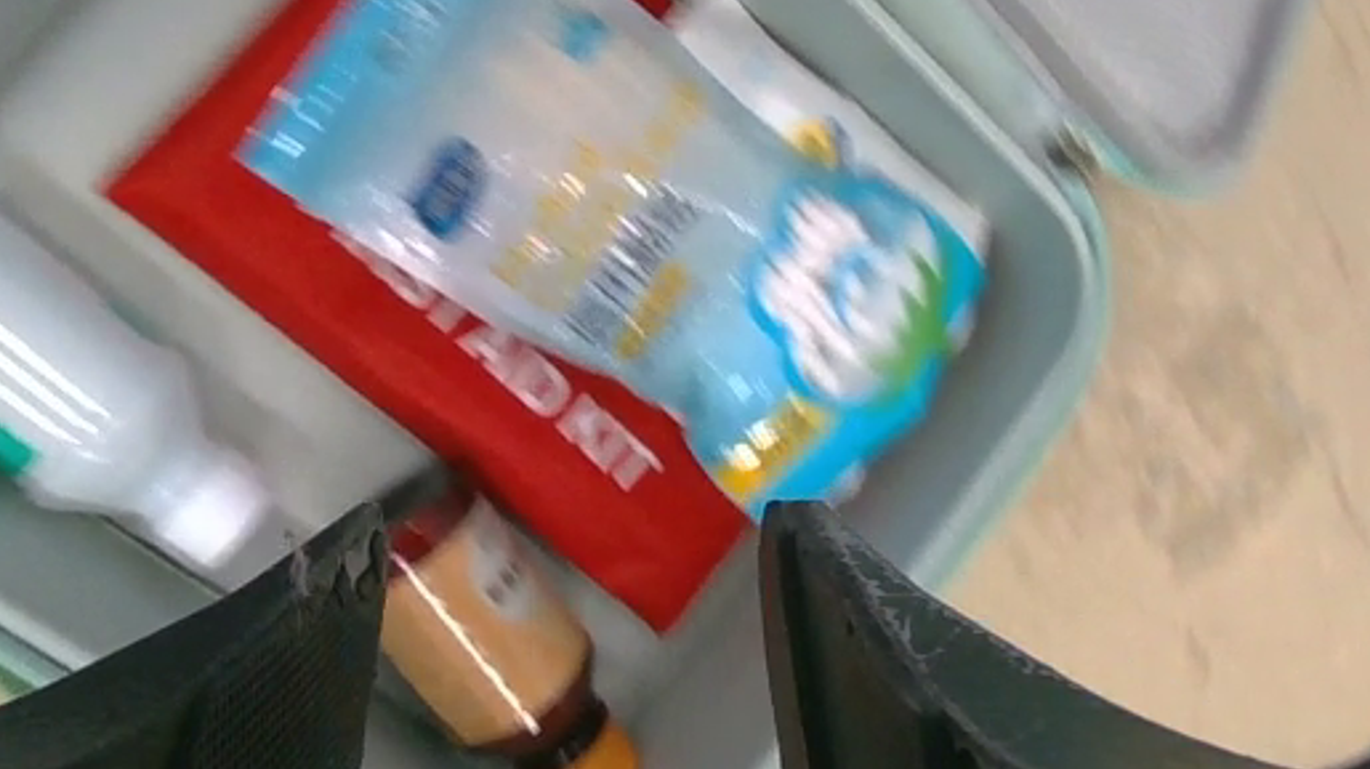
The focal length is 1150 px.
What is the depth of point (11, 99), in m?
0.28
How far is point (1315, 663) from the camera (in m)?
0.42
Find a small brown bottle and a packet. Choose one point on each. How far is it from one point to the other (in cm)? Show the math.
Small brown bottle: at (485, 642), depth ≈ 27.8 cm
Packet: at (501, 134), depth ≈ 27.6 cm
Offset across the image ≈ 12.3 cm
Depth offset = 27.8 − 27.6 = 0.2 cm
Distance = √(offset across the image² + depth offset²) = √(12.3² + 0.2²) = 12.3 cm
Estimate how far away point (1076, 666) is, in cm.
39.0
